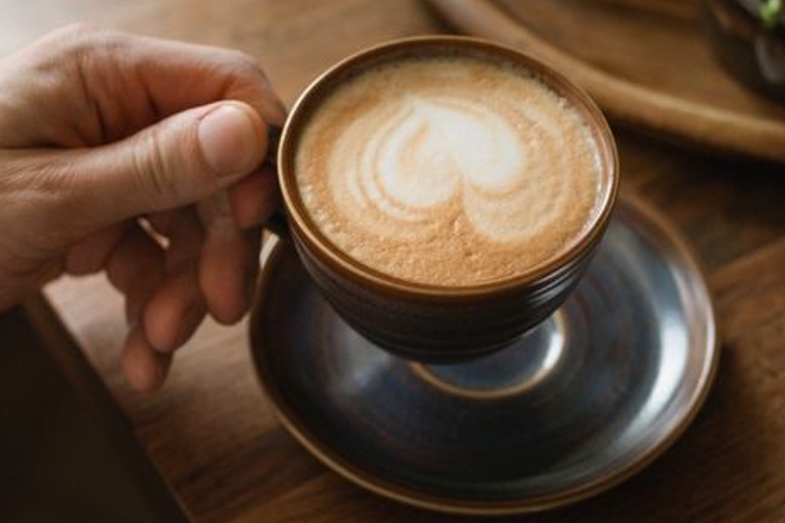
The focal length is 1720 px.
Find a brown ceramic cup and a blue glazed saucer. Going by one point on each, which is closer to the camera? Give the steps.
Brown ceramic cup: pixel (440, 305), depth ≈ 46.9 cm
Blue glazed saucer: pixel (509, 394), depth ≈ 53.8 cm
Compare the depths: 46.9 < 53.8
Closer to the camera: brown ceramic cup
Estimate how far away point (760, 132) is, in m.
0.604
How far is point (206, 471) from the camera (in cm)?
53.5
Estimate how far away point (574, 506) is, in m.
0.523
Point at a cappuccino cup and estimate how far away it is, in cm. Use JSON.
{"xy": [446, 193], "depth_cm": 50.3}
